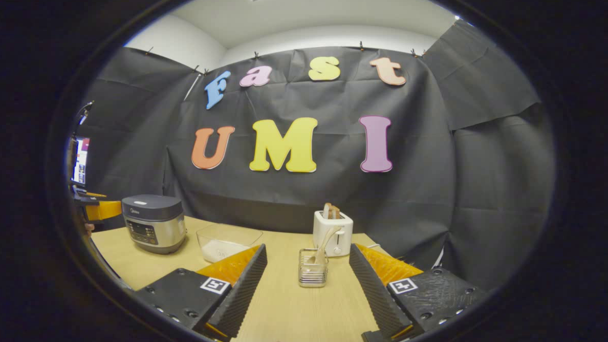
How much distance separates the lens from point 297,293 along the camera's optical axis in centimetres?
31.6

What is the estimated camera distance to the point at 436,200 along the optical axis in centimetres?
62.3

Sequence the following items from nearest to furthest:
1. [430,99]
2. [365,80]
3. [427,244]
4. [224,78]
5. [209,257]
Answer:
[209,257], [427,244], [430,99], [365,80], [224,78]

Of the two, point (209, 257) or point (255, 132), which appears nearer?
point (209, 257)

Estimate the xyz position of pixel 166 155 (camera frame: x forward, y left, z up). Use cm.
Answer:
(98.6, 107.6, 17.2)

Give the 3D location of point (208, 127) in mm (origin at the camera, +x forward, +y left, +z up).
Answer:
(979, 643, 348)

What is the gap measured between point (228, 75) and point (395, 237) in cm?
170.5

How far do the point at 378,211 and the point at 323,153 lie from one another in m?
0.427

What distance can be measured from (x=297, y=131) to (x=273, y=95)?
1.134ft

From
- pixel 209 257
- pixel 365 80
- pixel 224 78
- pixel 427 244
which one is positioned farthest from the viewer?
pixel 224 78

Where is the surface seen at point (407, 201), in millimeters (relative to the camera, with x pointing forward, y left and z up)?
(704, -511, -158)

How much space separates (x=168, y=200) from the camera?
0.495 metres

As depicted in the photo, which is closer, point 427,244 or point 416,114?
point 427,244

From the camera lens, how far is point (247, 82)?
39.42 inches

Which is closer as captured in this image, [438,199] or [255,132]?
[438,199]

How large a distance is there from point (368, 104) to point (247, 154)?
72.1 centimetres

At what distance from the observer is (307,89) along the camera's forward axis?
2.950ft

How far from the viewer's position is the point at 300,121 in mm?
852

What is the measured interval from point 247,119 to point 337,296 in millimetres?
1046

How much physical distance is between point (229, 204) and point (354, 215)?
2.264ft

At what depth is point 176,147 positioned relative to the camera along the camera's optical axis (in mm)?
986

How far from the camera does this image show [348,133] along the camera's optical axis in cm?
78.3

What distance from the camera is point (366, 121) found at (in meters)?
0.744
